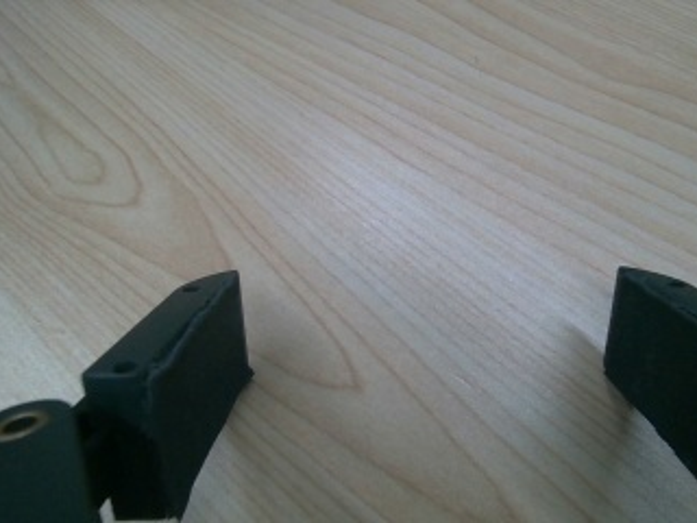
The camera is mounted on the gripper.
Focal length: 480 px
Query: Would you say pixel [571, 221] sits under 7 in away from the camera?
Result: yep
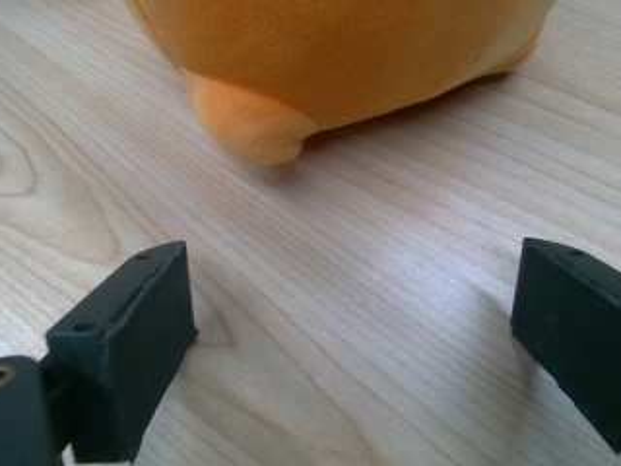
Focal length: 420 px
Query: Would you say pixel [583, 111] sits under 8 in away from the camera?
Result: yep
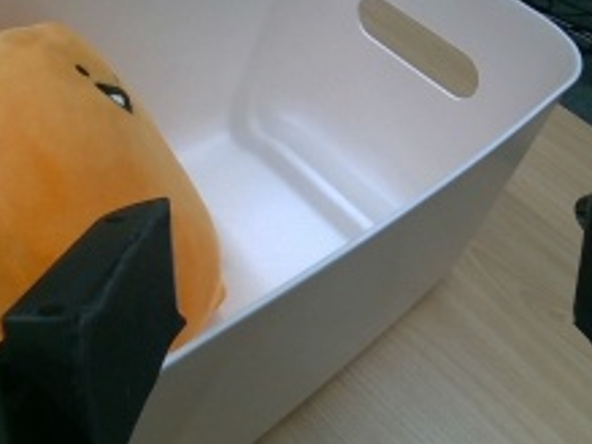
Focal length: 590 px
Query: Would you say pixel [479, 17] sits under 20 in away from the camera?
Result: yep
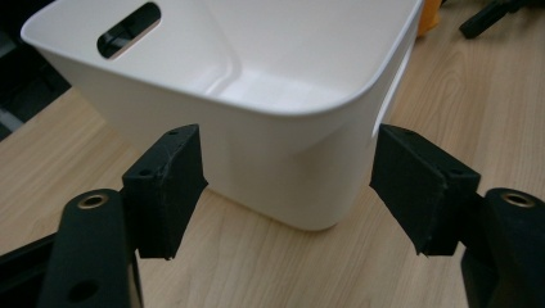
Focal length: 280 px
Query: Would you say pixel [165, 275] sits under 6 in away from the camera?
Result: nope
